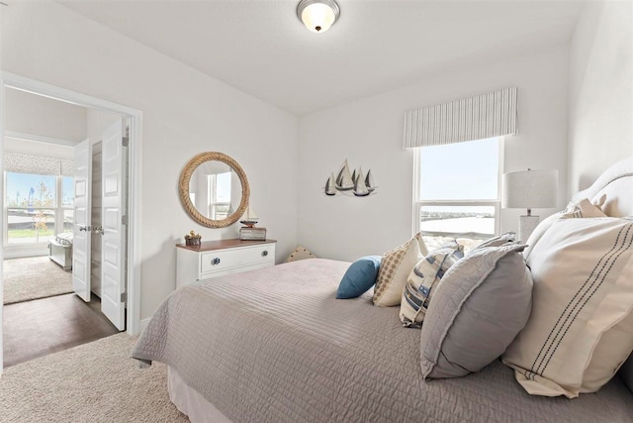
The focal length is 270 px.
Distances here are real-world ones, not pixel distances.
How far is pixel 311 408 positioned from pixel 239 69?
9.81ft

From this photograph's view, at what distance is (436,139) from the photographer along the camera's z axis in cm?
292

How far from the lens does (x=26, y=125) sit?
3623 millimetres

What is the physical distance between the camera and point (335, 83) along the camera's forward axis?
3107mm

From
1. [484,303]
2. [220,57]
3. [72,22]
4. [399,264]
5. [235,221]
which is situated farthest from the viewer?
[235,221]

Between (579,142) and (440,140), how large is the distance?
1.12 m

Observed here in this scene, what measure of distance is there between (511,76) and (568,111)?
0.56 meters

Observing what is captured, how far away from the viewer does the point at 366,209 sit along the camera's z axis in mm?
3455

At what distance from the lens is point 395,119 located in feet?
10.6

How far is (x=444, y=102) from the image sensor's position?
2.89m

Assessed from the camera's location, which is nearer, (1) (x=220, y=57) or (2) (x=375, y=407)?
(2) (x=375, y=407)

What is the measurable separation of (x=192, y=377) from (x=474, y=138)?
117 inches

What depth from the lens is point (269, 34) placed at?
89.2 inches

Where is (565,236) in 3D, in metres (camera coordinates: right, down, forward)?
(0.76, 0.08, 0.84)

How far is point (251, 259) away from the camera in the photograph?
299cm

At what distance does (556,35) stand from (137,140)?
361 cm

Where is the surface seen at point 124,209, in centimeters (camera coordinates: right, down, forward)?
(-180, -2, 256)

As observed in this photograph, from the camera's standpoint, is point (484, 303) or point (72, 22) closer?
point (484, 303)

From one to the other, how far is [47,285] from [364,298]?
466 centimetres

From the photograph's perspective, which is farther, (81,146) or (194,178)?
(81,146)

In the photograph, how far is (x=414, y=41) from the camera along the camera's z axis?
230cm

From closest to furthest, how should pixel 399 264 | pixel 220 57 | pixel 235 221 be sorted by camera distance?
pixel 399 264
pixel 220 57
pixel 235 221

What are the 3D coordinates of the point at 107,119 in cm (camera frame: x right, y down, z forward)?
(-248, -109, 324)
